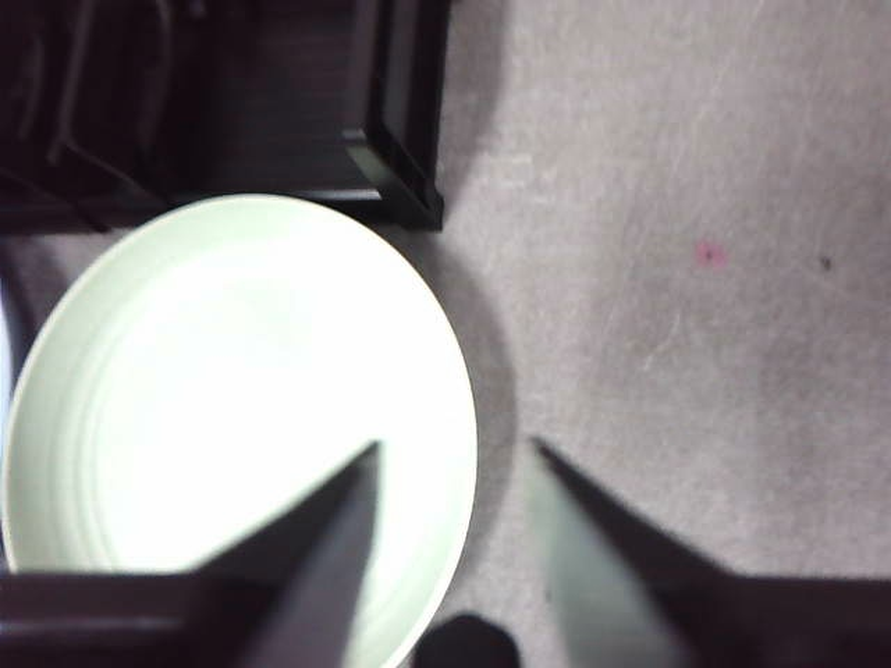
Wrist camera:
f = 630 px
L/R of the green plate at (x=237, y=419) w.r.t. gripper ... left
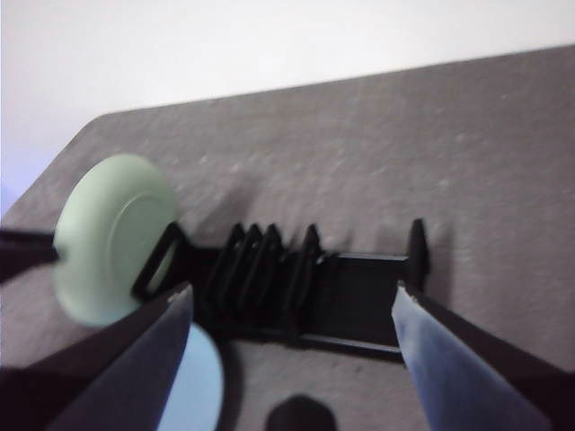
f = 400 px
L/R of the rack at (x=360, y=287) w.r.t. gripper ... right
